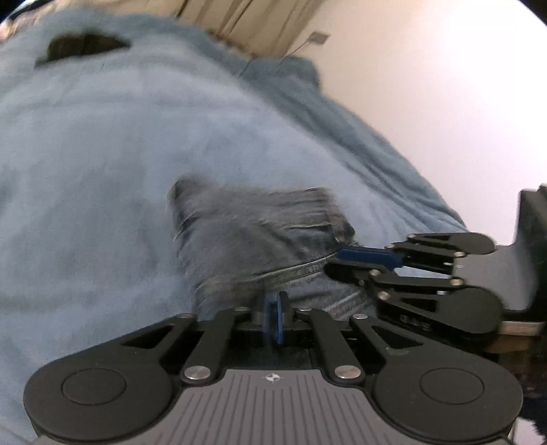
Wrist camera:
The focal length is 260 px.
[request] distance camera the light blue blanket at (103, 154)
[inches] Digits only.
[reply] 8.2
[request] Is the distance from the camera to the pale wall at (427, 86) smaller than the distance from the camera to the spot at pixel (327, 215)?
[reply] no
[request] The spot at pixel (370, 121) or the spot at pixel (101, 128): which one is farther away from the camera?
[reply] spot at pixel (370, 121)
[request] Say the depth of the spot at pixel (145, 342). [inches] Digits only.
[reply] 3.0
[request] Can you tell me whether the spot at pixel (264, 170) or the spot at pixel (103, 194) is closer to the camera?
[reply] spot at pixel (103, 194)
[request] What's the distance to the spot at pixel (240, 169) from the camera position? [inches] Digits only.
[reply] 10.6
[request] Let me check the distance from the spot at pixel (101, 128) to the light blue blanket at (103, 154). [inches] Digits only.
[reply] 2.5
